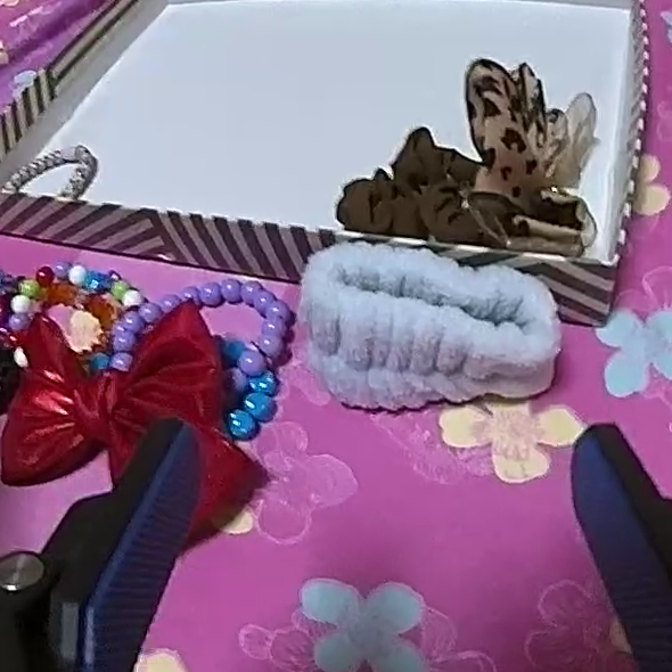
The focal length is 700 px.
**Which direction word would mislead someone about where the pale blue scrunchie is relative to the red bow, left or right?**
left

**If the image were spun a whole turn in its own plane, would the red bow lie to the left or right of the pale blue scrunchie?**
left

